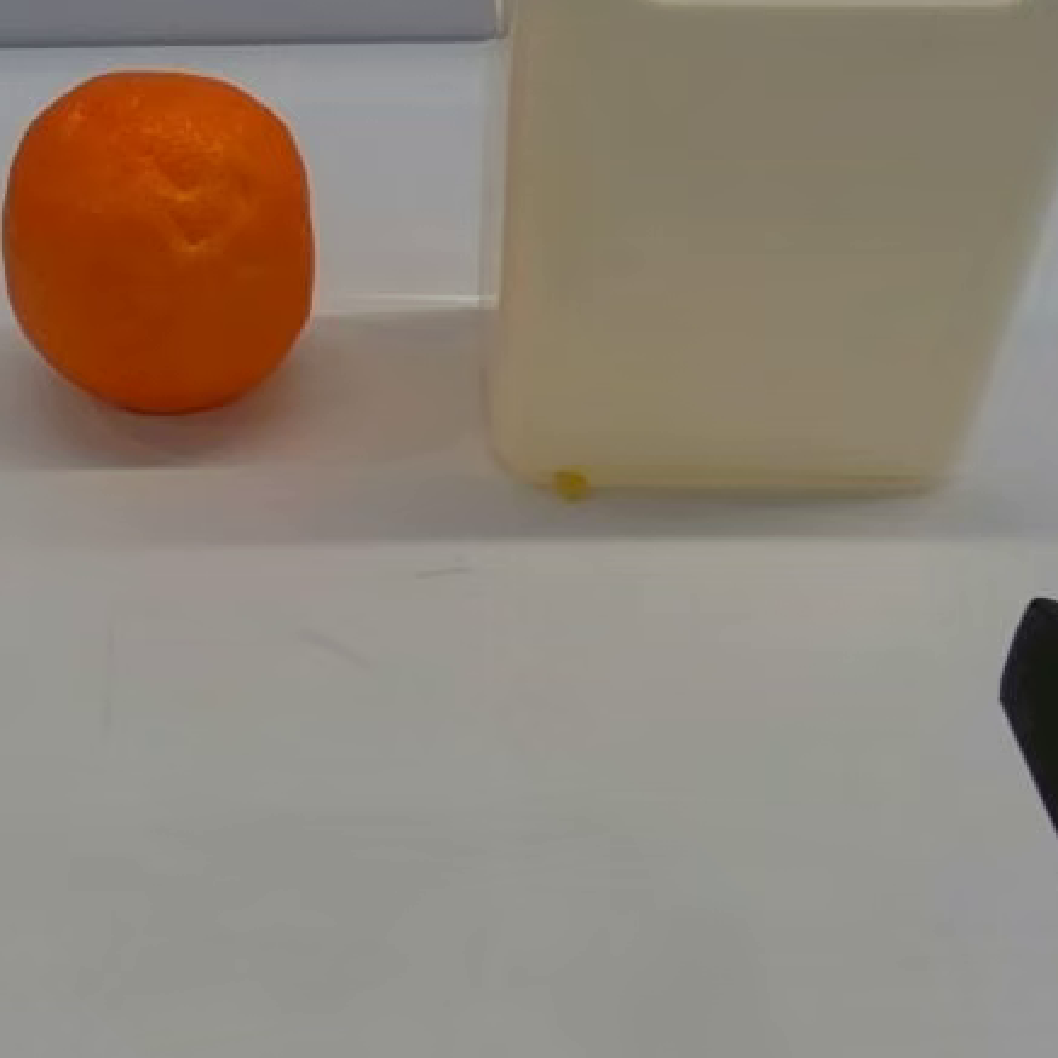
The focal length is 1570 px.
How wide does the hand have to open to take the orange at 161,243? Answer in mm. 71 millimeters or so.
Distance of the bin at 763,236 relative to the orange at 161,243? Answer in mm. approx 127 millimeters
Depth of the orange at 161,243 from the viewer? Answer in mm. Looks like 341 millimeters.
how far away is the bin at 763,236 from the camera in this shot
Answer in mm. It's about 315 millimeters away.
